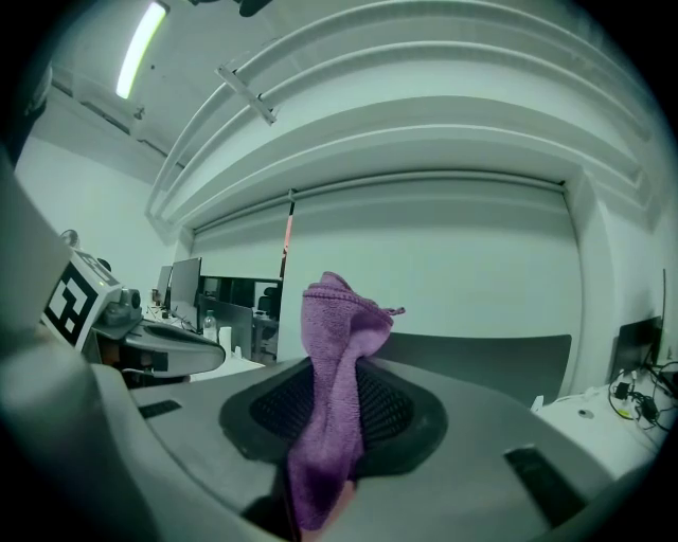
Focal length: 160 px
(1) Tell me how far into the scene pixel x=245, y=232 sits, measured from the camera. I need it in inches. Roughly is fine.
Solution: 44 in.
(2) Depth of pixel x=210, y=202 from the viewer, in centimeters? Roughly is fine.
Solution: 112 cm.
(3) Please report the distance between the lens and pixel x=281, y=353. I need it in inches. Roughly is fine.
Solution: 34 in.
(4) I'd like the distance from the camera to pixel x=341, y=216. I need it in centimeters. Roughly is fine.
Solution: 84 cm.
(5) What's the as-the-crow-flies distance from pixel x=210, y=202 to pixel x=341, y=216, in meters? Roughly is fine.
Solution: 1.23 m.
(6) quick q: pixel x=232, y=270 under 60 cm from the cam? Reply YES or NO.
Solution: NO.
